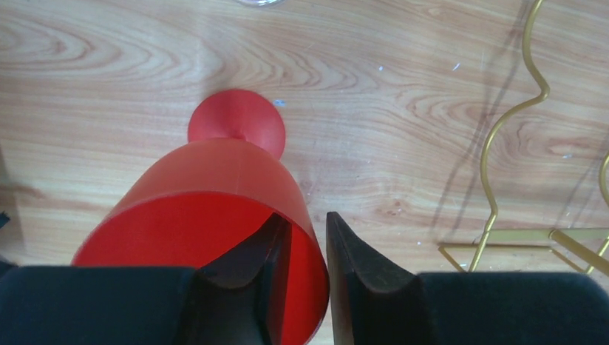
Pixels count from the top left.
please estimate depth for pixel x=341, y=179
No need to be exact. Looks like 280 millimeters.
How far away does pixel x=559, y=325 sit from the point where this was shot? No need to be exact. It's 30 millimeters away.
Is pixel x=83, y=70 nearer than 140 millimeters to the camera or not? nope
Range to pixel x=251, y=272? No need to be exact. The camera is 76 millimeters from pixel x=251, y=272.
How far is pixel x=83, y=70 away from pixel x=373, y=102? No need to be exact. About 208 millimeters apart.
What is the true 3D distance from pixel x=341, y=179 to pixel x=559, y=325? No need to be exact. Straight line: 250 millimeters.
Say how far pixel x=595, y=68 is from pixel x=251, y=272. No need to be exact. 352 millimeters
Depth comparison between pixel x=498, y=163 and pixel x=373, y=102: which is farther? Pixel x=498, y=163 is deeper.
